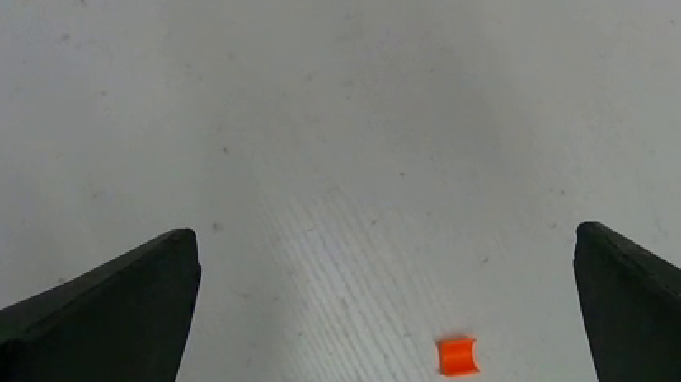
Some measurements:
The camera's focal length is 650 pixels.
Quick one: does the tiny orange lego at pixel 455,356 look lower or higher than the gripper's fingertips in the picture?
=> Lower
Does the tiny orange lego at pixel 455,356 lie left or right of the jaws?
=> Right
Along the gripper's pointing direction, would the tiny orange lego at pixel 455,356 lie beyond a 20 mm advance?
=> Yes
